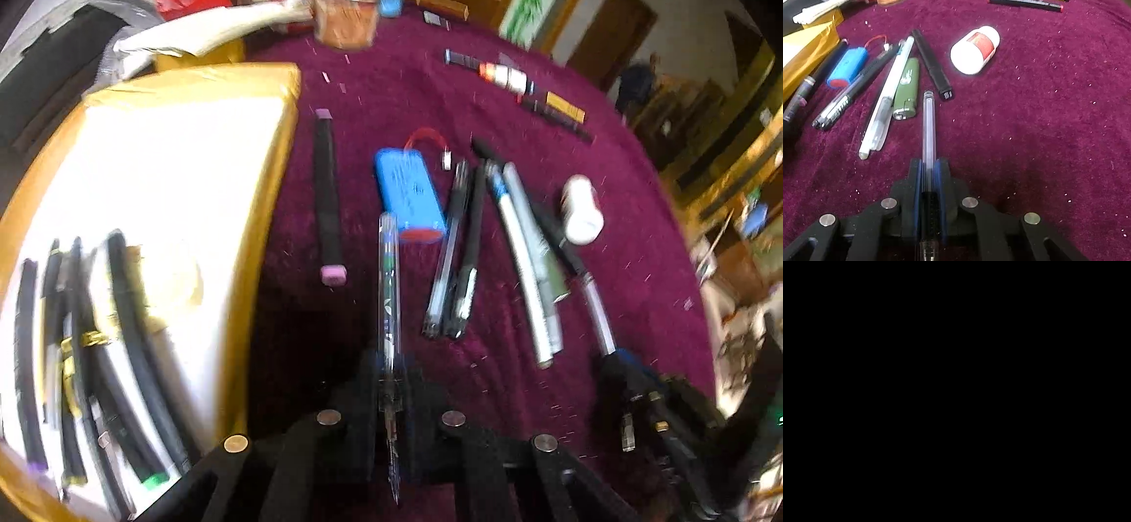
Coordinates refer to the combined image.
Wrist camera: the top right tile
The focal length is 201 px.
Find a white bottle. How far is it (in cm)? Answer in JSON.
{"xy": [976, 49], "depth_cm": 17.6}
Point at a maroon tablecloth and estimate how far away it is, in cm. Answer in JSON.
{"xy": [1060, 104], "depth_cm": 14.9}
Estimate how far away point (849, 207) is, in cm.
12.6
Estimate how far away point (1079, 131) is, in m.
0.127
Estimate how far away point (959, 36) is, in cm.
25.4
